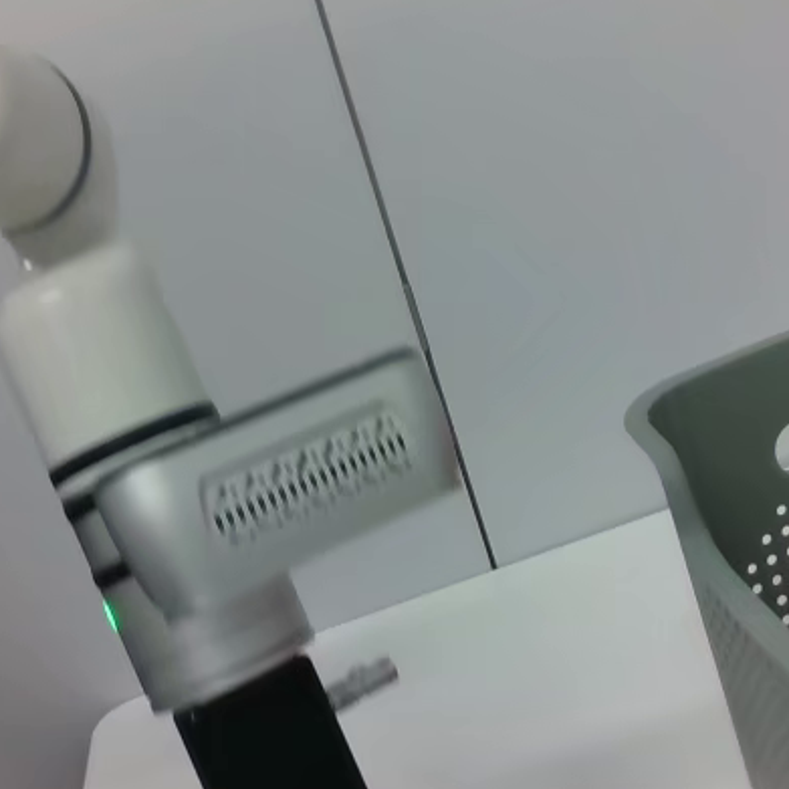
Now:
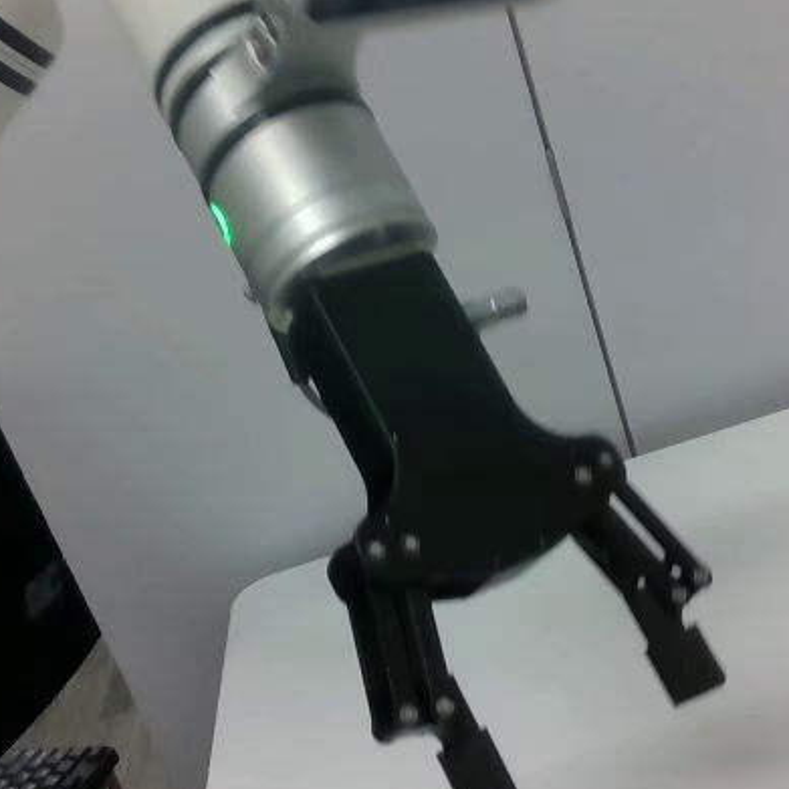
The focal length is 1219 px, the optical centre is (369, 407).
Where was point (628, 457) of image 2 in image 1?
[484, 574]
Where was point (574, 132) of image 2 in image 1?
[421, 264]
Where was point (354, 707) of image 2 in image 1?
out of view
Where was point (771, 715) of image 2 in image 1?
out of view
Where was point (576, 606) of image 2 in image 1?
[433, 727]
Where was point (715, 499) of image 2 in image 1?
[565, 615]
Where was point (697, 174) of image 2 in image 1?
[537, 304]
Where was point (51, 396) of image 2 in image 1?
out of view
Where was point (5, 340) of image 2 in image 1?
out of view
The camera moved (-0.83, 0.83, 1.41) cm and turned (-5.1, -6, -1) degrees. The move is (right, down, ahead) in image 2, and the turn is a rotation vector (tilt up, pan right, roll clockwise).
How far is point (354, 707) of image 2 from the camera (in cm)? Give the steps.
Same point in image 1: out of view, so can't triangulate
Estimated depth ≈ 65.7 cm
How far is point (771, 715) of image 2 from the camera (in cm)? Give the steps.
Same point in image 1: out of view, so can't triangulate
Estimated depth ≈ 53.9 cm
